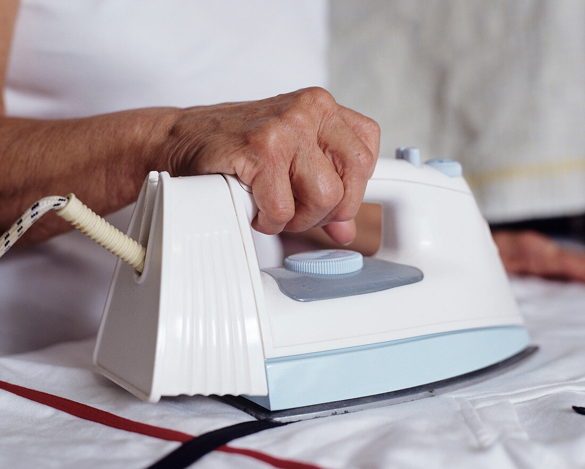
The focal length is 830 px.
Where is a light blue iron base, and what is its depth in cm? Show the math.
Position in the image: (385, 365)
Edge pixels: (245, 396), (528, 340)
Span in the image = √((528 - 245)² + (396 - 340)²) = 288 px
Physical span ≈ 16.4 cm
Distance from the camera = focal length × physical span / span in the image = 830 × 16.4 / 288 = 47.3 cm
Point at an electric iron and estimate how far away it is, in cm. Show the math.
Position in the image: (311, 302)
Edge pixels: (104, 312), (511, 294)
Span in the image = √((511 - 104)² + (312 - 294)²) = 407 px
Physical span ≈ 22.7 cm
Distance from the camera = focal length × physical span / span in the image = 830 × 22.7 / 407 = 46.3 cm
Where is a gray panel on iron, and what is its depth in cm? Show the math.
Position in the image: (344, 281)
Edge pixels: (279, 286), (421, 274)
Span in the image = √((421 - 279)² + (286 - 274)²) = 143 px
Physical span ≈ 8.7 cm
Distance from the camera = focal length × physical span / span in the image = 830 × 8.7 / 143 = 50.5 cm
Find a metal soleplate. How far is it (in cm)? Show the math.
Position in the image: (377, 397)
Edge pixels: (220, 399), (536, 348)
Span in the image = √((536 - 220)² + (399 - 348)²) = 320 px
Physical span ≈ 18.0 cm
Distance from the camera = focal length × physical span / span in the image = 830 × 18.0 / 320 = 46.7 cm
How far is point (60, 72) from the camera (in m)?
0.652
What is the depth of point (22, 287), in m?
0.645
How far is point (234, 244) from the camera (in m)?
0.440
